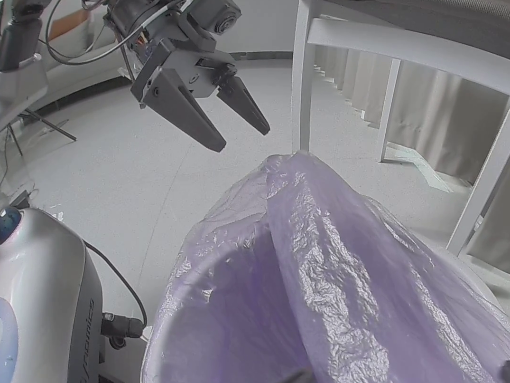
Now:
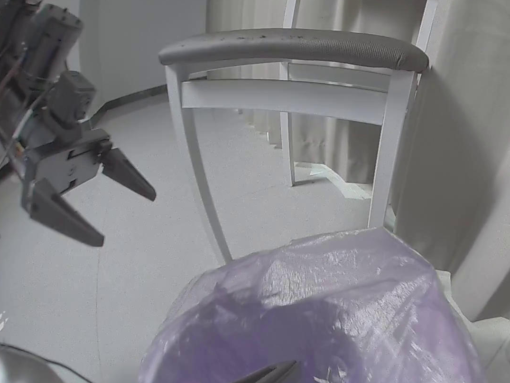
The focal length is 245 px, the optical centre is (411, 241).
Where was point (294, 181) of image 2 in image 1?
[383, 158]
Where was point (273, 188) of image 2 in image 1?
[361, 159]
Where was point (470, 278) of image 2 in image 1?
out of view
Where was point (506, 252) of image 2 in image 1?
out of view
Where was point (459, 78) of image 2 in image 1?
out of view
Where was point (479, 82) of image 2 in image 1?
out of view
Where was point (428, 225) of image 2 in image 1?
out of view
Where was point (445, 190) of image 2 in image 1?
out of view
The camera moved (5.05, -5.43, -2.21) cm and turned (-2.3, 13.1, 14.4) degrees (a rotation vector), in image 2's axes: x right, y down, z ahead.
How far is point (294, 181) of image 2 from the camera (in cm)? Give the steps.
Same point in image 1: (383, 158)
Lens distortion: too large to triangulate
Depth by eye ≈ 76.5 cm
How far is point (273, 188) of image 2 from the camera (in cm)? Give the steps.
Same point in image 1: (361, 159)
Lens distortion: too large to triangulate
Depth by eye ≈ 72.0 cm
